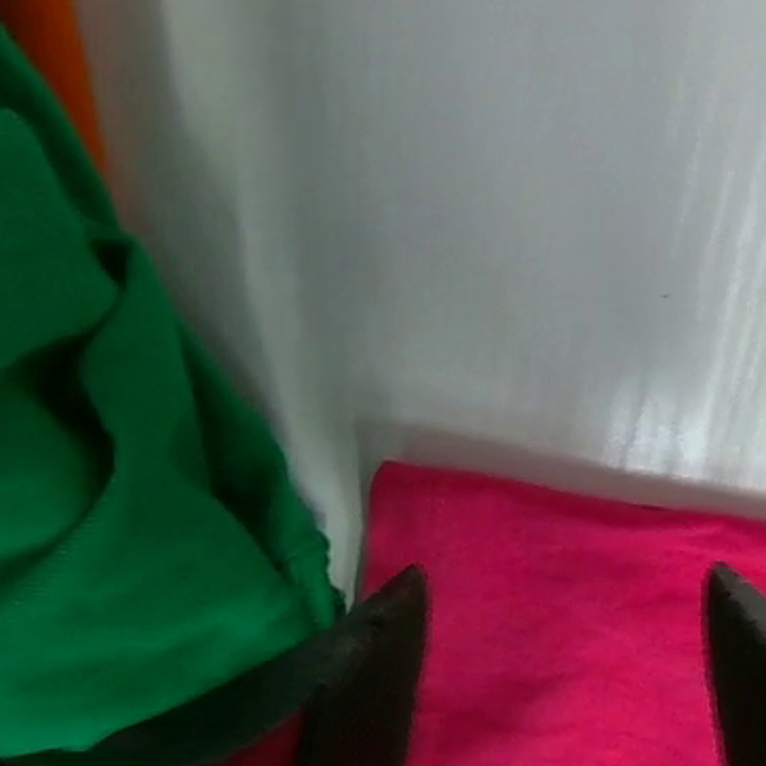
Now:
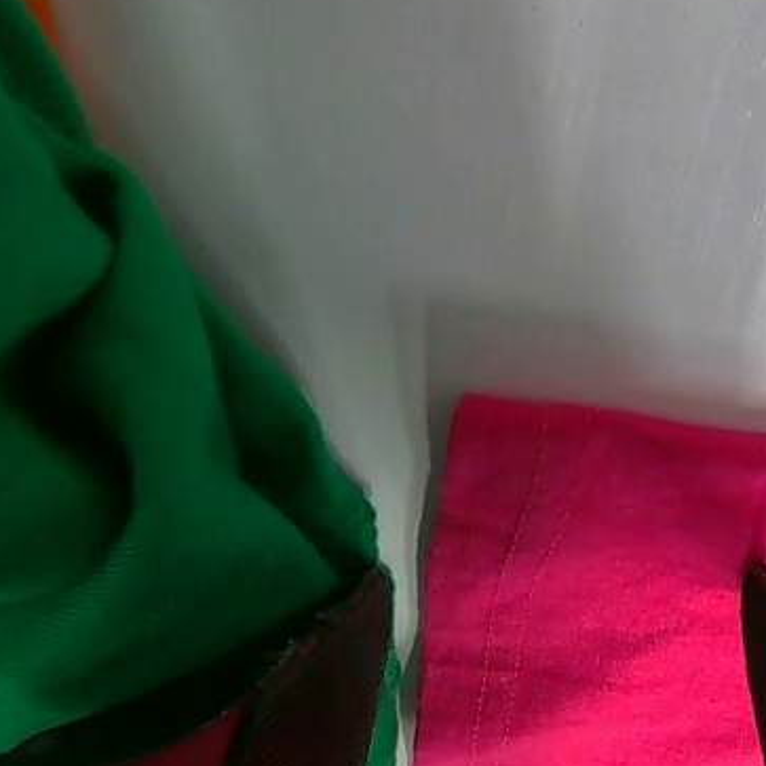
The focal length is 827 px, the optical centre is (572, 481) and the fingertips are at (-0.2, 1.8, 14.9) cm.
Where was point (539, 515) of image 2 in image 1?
[445, 564]
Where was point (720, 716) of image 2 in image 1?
[617, 764]
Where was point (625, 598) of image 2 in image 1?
[525, 643]
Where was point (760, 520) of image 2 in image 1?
[628, 575]
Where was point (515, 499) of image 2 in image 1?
[426, 549]
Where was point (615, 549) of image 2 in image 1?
[511, 598]
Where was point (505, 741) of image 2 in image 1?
out of view
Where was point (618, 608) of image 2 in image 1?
[520, 653]
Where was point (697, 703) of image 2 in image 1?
[596, 750]
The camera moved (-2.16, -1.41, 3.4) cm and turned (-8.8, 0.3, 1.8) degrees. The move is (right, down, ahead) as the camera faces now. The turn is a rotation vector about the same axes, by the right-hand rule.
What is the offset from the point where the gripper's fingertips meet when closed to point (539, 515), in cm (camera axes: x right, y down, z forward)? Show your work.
Same point in image 1: (445, 564)
Lens distortion: small
Without the rotation = (445, 564) rotated by (8.8, -0.3, -1.8) degrees = (442, 441)
Parallax in x = 442 - 539 = -97 px
Pixels from centre = 442 - 572 = -130 px
Depth = (focal length * move right - pixels from centre * move ahead) / parallax = (827 * (-2.16) - (-130) * 3.4) / (-97) = (-1786.32 - (-442)) / (-97) = -1344.32 / (-97) = 13.9 cm
Right of the camera = (x - centre x) * depth / focal length = (539 - 572) * 13.9 / 827 = -0.6 cm
Down from the camera = (y - centre y) * depth / focal length = (515 - 481) * 13.9 / 827 = 0.6 cm
Offset = (right, down, depth) - fingertips = (-0.6, 0.6, 13.9) - (-0.2, 1.8, 14.9) = (-0.4, -1.2, -1.0) cm
Between the fingers? maybe
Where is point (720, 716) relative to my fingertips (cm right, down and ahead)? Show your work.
Same point in image 1: (617, 764)
Lens distortion: small
Without the rotation = (617, 764) rotated by (8.8, -0.3, -1.8) degrees = (618, 627)
Parallax in x = 618 - 720 = -102 px
Pixels from centre = 618 - 572 = 46 px
Depth = (focal length * move right - pixels from centre * move ahead) / parallax = (827 * (-2.16) - 46 * 3.4) / (-102) = (-1786.32 - 156.4) / (-102) = -1942.72 / (-102) = 19.0 cm
Right of the camera = (x - centre x) * depth / focal length = (720 - 572) * 19.0 / 827 = 3.4 cm
Down from the camera = (y - centre y) * depth / focal length = (716 - 481) * 19.0 / 827 = 5.4 cm
Offset = (right, down, depth) - fingertips = (3.4, 5.4, 19.0) - (-0.2, 1.8, 14.9) = (3.6, 3.6, 4.1) cm
Between the fingers? no
